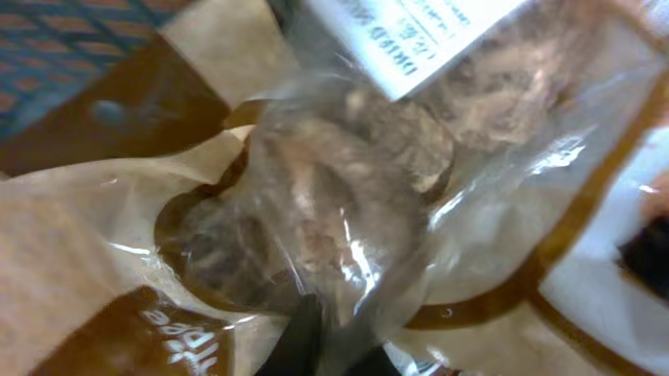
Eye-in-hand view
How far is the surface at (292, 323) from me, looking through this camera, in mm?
74 millimetres

